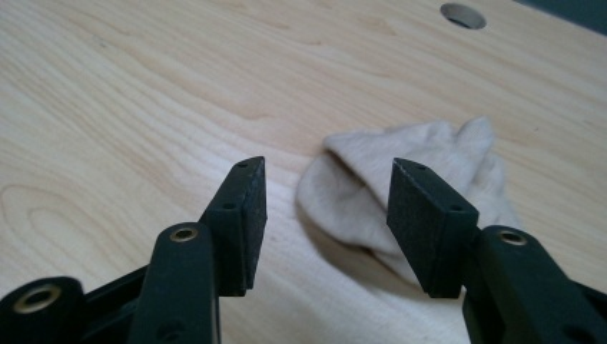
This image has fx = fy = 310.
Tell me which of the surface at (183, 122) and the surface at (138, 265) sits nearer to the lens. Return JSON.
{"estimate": "surface at (138, 265)"}

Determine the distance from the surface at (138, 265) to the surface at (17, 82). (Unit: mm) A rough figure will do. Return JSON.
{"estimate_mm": 157}

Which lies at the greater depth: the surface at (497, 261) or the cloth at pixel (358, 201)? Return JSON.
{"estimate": "cloth at pixel (358, 201)"}

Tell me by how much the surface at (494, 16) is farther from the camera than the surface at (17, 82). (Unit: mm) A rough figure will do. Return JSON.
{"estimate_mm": 144}

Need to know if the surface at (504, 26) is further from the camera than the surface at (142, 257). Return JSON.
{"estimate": true}

